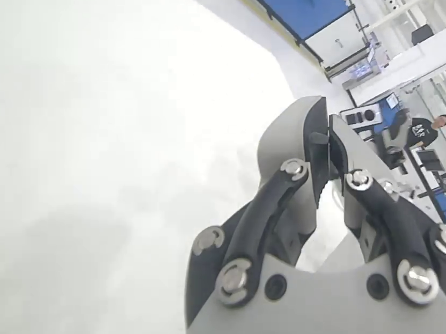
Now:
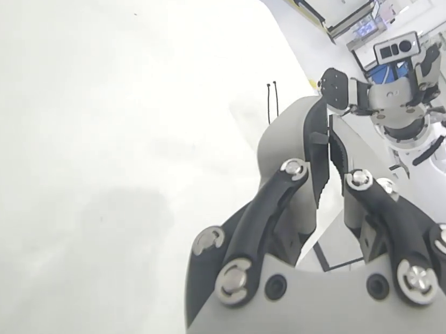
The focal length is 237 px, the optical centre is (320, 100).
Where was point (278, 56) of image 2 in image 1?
[282, 101]
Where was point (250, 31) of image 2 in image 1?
[260, 80]
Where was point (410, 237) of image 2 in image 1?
on the gripper
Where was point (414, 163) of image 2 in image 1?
hidden
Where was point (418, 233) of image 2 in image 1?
on the gripper
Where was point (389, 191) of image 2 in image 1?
on the gripper
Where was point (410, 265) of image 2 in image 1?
on the gripper
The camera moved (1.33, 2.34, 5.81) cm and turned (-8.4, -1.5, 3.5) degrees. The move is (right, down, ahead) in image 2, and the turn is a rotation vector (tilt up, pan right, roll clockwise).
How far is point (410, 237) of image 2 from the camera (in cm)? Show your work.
Match in image 1: it moves with the camera, so can't triangulate
Depth ≈ 6.5 cm
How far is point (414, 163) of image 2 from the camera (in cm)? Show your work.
Match in image 1: hidden, so can't triangulate
Depth ≈ 38.0 cm
